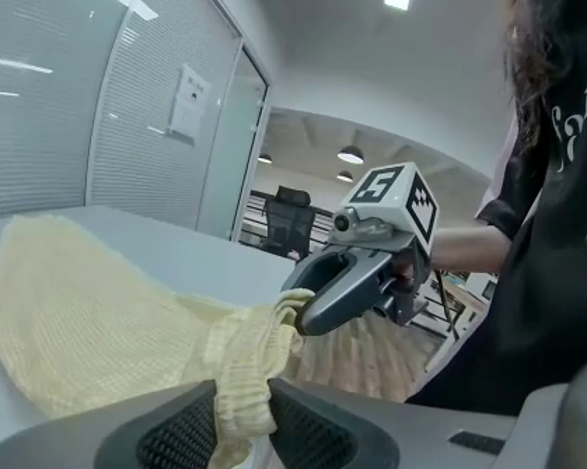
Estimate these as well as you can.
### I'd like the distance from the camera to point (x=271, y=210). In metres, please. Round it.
1.95 m.

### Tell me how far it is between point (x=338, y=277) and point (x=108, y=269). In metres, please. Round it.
0.41 m.

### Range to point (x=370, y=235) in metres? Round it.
0.21 m.

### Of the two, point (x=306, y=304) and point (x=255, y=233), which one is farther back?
Point (x=255, y=233).

